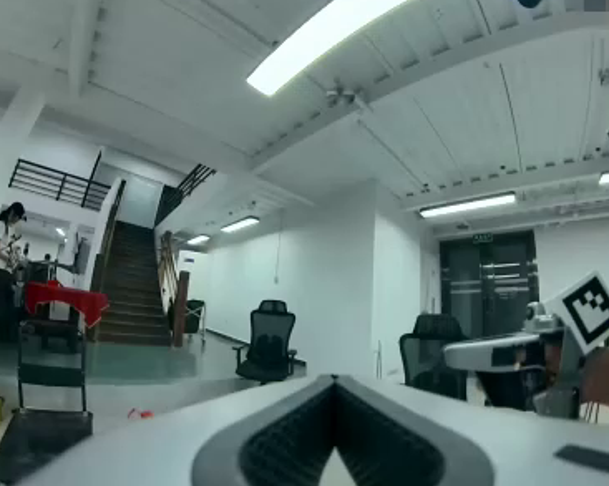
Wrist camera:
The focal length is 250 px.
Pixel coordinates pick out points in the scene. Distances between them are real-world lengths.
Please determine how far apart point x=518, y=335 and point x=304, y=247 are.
3.66 m
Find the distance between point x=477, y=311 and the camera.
3.94 m
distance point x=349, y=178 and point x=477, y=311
3.47 m
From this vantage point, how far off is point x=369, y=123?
2.20 m
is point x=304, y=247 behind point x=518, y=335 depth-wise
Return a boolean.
True
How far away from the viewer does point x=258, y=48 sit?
1.56 m
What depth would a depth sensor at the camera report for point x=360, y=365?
2.67 m
